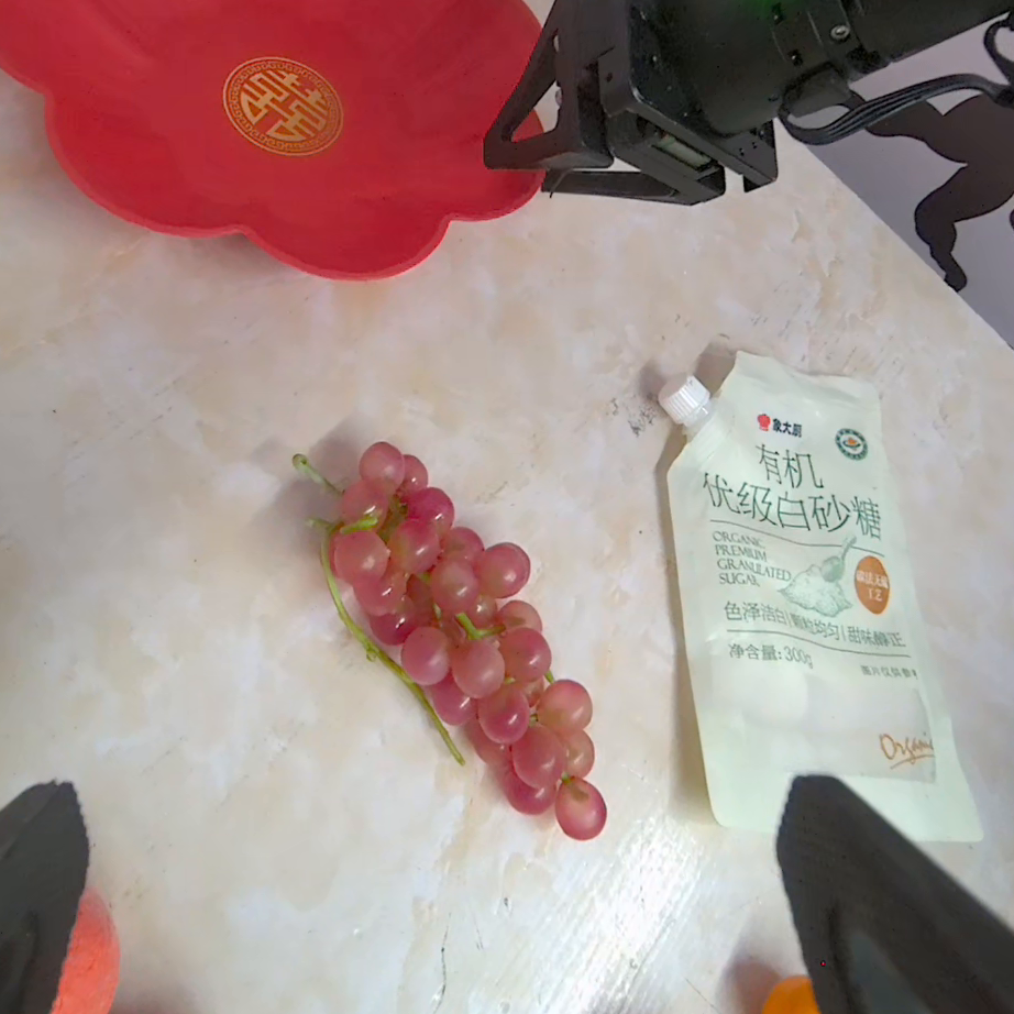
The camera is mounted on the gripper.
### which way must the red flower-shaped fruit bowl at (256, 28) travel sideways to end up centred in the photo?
Right

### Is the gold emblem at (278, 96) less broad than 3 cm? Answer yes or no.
No

